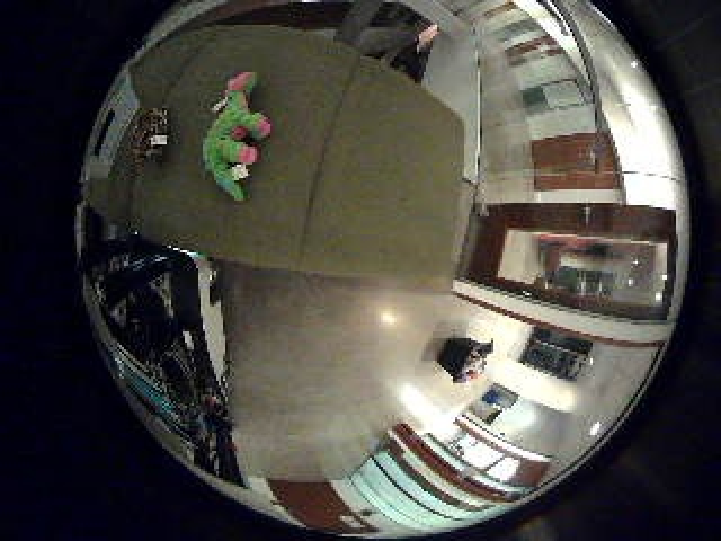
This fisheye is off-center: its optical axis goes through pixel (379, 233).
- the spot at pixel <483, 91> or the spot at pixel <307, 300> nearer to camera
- The spot at pixel <307, 300>
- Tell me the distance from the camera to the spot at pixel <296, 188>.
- About 14.6 in
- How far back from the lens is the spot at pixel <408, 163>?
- About 20.8 in
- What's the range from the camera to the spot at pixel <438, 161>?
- About 23.5 in
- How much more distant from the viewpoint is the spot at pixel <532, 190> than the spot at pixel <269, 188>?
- About 31.1 in
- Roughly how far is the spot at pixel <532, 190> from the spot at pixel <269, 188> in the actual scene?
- About 70.8 in
